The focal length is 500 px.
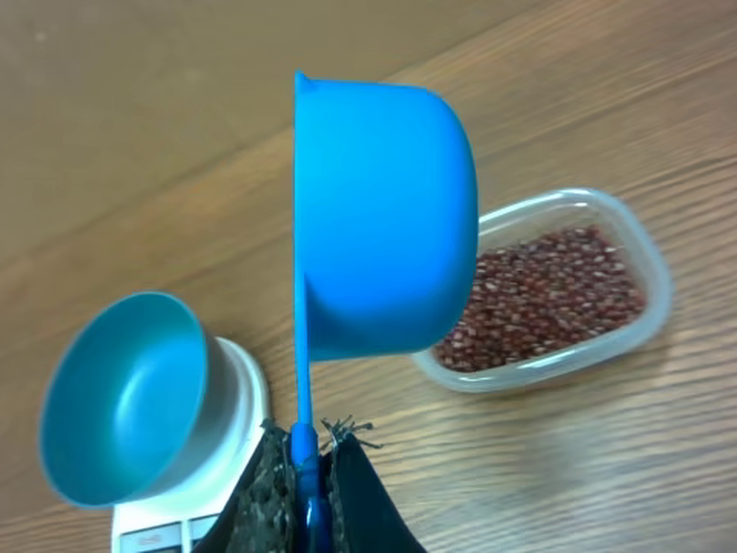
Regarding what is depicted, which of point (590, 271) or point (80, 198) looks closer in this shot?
point (590, 271)

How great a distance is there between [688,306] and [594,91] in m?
0.22

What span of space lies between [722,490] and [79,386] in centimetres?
47.2

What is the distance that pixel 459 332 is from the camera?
0.35 meters

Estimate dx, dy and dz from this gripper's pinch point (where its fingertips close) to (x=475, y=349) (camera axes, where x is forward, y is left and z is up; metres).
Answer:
(0.248, -0.080, -0.015)

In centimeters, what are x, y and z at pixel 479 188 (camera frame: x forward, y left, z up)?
(46.4, -10.0, 8.0)

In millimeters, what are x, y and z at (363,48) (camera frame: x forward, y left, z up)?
(542, 7, 248)

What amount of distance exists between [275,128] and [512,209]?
35.1 cm

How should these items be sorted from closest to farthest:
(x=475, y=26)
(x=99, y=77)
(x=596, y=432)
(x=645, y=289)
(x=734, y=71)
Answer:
1. (x=645, y=289)
2. (x=596, y=432)
3. (x=734, y=71)
4. (x=99, y=77)
5. (x=475, y=26)

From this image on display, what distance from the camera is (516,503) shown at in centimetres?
34.0

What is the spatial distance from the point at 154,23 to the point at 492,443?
486mm

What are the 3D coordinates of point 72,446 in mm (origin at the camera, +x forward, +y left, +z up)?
(391, 245, -141)

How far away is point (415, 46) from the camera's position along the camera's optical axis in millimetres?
554

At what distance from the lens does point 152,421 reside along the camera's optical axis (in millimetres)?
426

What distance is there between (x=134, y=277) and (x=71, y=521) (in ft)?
0.87

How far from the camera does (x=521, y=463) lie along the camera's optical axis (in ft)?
1.15

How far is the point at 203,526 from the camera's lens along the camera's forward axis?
0.38 m

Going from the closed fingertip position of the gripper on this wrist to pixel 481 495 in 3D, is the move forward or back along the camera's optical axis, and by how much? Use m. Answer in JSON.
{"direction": "forward", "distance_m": 0.254}

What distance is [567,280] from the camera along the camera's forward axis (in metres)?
0.35

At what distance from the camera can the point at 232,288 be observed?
513mm

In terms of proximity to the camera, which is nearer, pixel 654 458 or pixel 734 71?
pixel 654 458

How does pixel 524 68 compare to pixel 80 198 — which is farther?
pixel 80 198

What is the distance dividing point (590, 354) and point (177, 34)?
1.542 ft

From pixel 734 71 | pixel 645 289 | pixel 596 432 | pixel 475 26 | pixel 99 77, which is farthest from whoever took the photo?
pixel 475 26

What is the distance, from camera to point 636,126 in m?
0.44

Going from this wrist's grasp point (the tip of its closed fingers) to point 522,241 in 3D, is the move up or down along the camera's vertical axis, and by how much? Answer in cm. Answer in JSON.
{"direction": "up", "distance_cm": 6.0}

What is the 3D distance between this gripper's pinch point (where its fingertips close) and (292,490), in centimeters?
2.7
